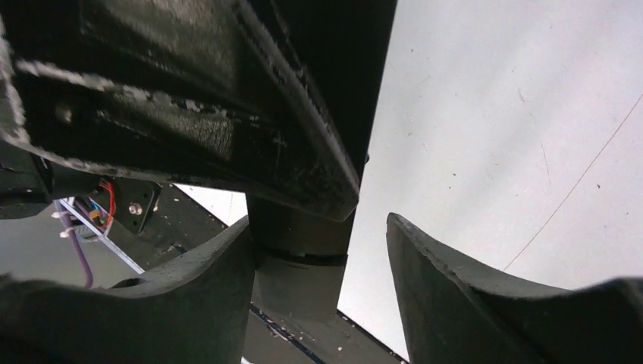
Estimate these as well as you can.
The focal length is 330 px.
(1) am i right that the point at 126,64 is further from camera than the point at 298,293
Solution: no
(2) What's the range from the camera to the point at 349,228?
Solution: 11.8 centimetres
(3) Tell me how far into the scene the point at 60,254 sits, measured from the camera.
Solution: 44.7 centimetres
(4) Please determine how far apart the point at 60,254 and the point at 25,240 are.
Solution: 7.4 centimetres
